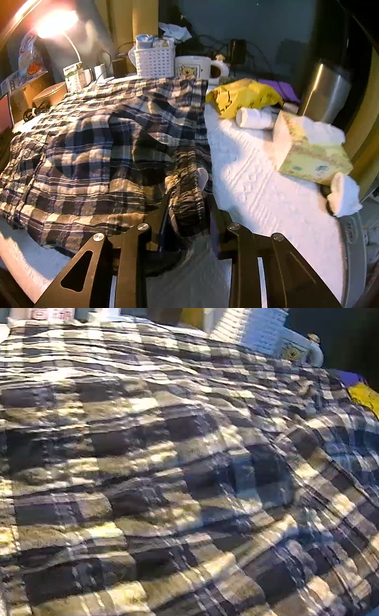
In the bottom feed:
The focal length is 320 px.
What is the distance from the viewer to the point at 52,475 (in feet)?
0.499

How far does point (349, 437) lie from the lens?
30.6 cm

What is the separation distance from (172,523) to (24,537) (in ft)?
0.236

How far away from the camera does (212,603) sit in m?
0.127

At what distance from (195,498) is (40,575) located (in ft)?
0.313

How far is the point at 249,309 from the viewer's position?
468 mm

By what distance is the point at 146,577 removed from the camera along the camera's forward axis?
0.417 ft

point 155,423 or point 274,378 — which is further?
point 274,378

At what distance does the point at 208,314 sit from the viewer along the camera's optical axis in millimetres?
515

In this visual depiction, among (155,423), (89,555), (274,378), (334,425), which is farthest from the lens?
(274,378)

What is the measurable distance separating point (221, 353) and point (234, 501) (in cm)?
29.0

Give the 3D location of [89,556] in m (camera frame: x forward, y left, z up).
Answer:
(0.125, 0.041, -0.039)

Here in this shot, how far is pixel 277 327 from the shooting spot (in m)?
0.509

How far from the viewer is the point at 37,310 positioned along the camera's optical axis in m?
0.380

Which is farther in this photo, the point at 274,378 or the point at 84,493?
the point at 274,378

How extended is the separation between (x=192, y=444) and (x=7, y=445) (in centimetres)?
10.8

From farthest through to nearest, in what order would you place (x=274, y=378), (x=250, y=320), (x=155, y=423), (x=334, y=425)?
(x=250, y=320)
(x=274, y=378)
(x=334, y=425)
(x=155, y=423)

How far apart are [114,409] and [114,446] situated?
0.089 feet

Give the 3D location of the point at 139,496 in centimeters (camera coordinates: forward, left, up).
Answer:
(16.5, 2.6, -1.8)

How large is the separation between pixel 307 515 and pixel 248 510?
47mm

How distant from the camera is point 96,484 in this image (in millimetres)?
161

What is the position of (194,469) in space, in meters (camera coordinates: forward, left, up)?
(0.192, -0.003, -0.004)

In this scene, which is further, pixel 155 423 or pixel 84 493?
pixel 155 423
